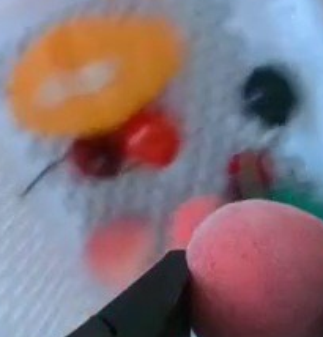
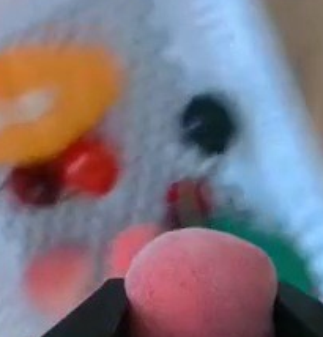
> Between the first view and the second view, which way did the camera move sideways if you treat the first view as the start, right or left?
right
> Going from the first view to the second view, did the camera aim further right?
yes
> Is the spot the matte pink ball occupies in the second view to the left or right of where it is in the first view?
left
